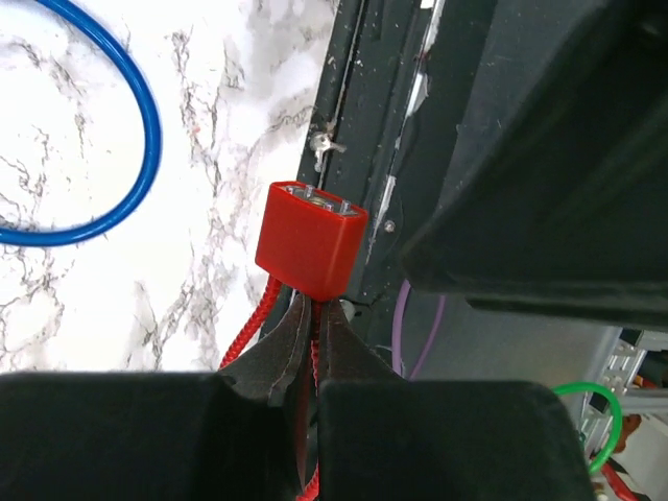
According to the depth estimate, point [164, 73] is 30.8 centimeters from the camera.
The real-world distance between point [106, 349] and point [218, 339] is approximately 9.6 centimeters.
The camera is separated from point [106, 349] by 36.0 centimeters.
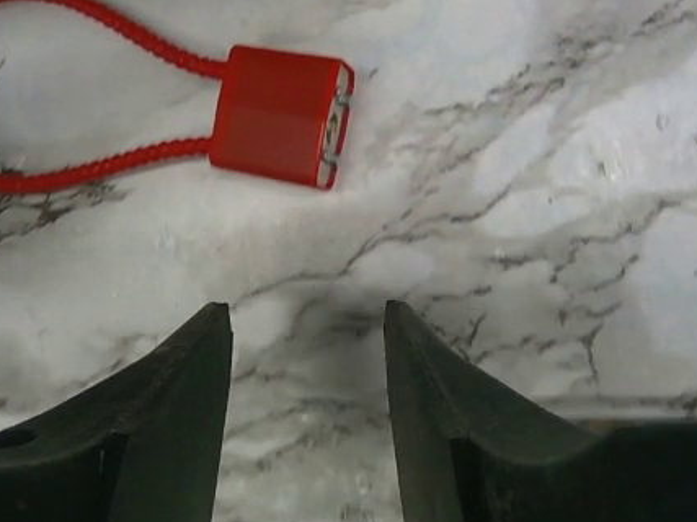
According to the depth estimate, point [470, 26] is 17.0 centimeters from the camera.
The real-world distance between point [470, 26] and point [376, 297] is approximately 7.8 centimeters.
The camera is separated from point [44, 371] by 19.5 centimeters.
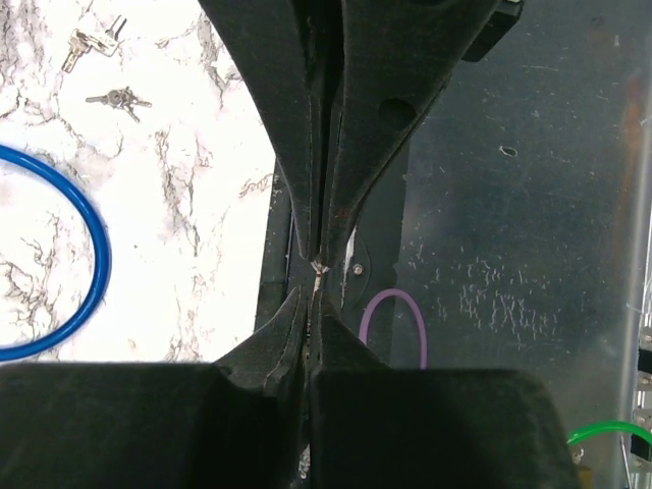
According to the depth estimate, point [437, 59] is 6.5 centimeters from the camera.
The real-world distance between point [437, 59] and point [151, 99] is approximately 38.8 centimeters.
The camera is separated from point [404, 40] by 6.4 centimeters.
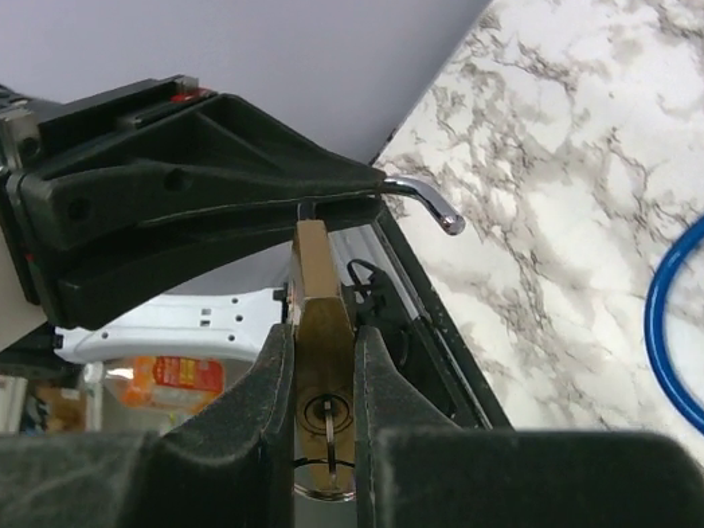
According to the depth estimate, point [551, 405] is 41.2 centimeters from the camera.
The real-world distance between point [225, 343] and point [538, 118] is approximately 35.2 centimeters.
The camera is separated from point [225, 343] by 44.4 centimeters.
